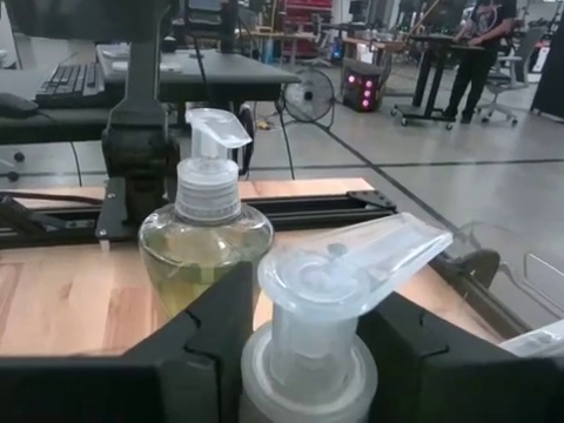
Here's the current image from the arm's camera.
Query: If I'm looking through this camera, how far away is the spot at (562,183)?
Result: 3.46 meters
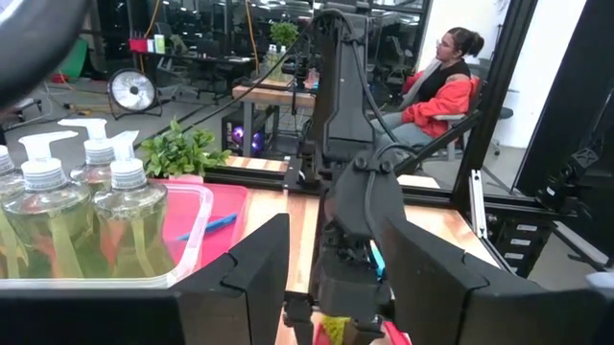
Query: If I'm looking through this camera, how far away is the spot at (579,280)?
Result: 1.70 meters
